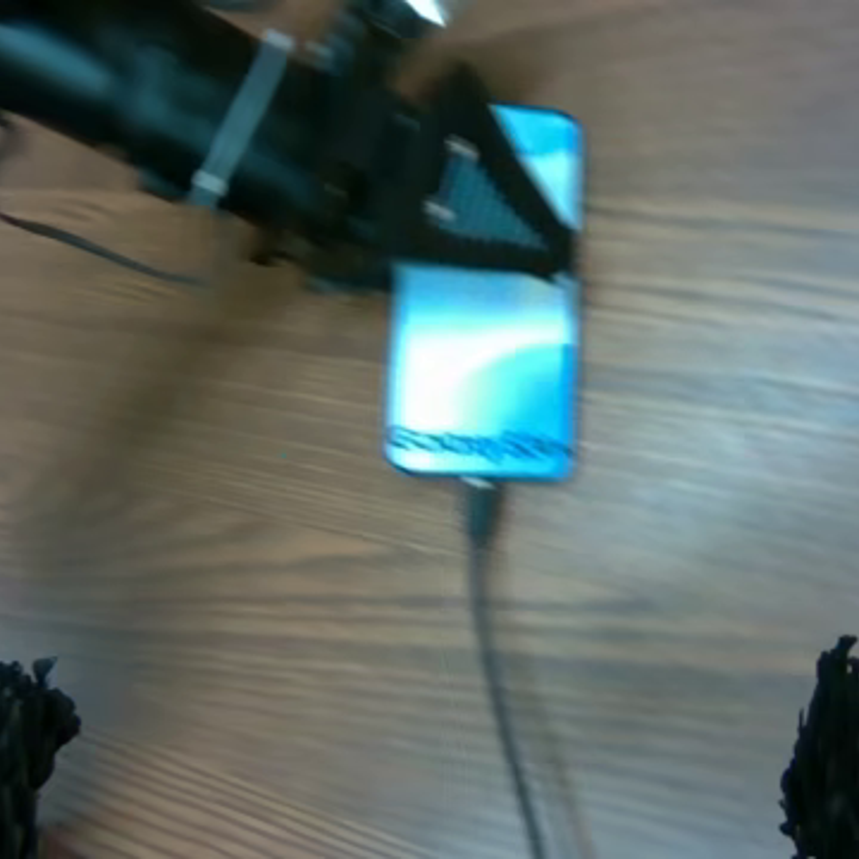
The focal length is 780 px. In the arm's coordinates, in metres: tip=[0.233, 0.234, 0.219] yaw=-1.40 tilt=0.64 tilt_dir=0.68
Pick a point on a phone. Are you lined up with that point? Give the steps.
Phone: pixel (483, 323)
Spot straight below the gripper: (628, 578)
Offset right in the image ≈ -0.051 m
Offset up in the image ≈ 0.101 m
Image right, in the arm's axes = (cos(yaw), sin(yaw)) = (cos(-1.40), sin(-1.40)) = (0.170, -0.985)
Image up, in the arm's axes = (-sin(yaw), cos(yaw)) = (0.985, 0.170)
Move = offset right · image right + offset up · image up = -0.051 · (0.170, -0.985) + 0.101 · (0.985, 0.170) = (0.091, 0.067) m
New position = tip + move = (0.233, 0.234) + (0.091, 0.067) = (0.324, 0.301) m
Length of the move = √(0.091² + 0.067²) = 0.113 m
Lined up (within 0.02 m)? 0.113 ≥ 0.02, so no
